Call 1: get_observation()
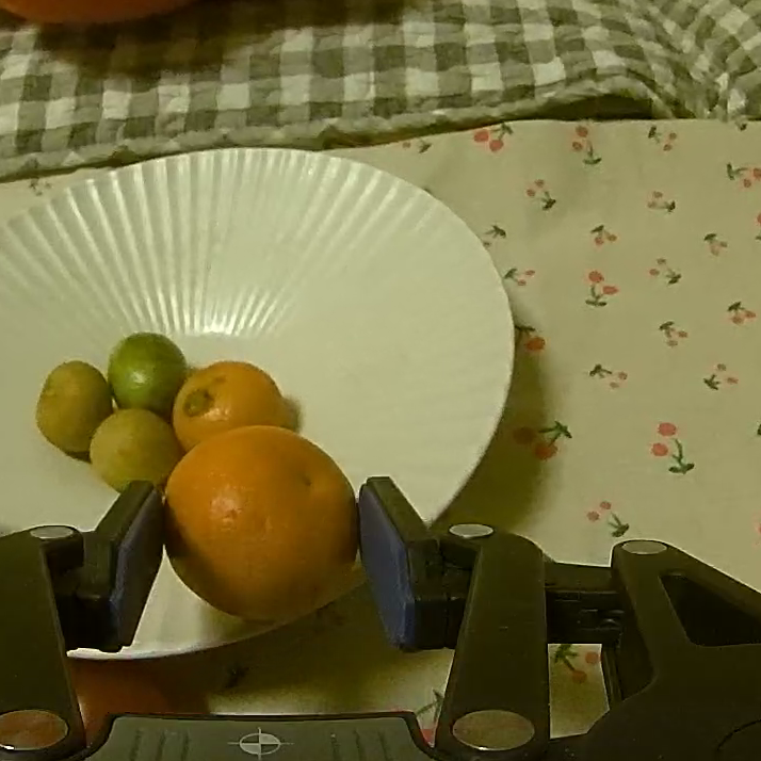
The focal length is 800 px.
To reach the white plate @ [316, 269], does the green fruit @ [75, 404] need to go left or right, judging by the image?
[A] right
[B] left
A
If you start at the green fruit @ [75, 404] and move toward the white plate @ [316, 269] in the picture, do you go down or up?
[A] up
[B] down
A
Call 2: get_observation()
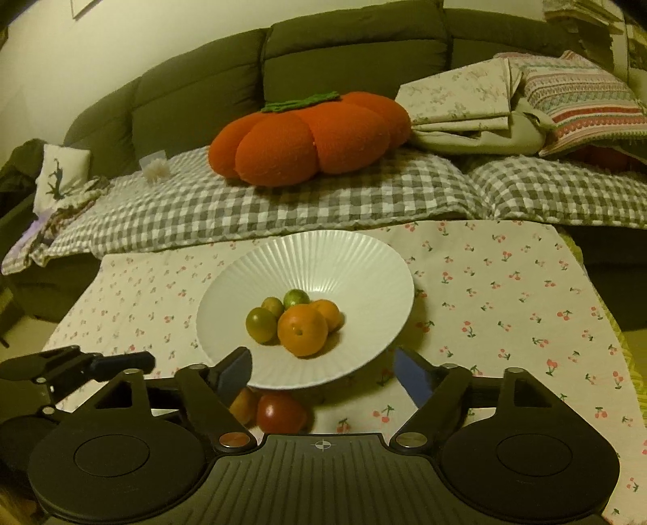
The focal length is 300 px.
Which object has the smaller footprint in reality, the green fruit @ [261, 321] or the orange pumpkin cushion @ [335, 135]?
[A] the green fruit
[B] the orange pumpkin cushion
A
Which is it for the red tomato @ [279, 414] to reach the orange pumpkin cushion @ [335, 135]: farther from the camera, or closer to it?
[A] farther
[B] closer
A
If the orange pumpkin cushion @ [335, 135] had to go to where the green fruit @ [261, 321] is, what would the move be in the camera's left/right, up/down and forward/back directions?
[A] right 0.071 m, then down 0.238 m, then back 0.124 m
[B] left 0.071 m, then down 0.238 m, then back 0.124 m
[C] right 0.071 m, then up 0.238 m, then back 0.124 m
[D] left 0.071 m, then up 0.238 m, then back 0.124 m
B
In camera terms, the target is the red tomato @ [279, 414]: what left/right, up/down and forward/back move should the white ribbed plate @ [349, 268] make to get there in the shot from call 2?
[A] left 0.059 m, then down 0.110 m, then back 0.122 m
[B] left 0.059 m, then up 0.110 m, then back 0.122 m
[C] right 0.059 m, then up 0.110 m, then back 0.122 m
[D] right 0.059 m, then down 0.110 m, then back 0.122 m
A
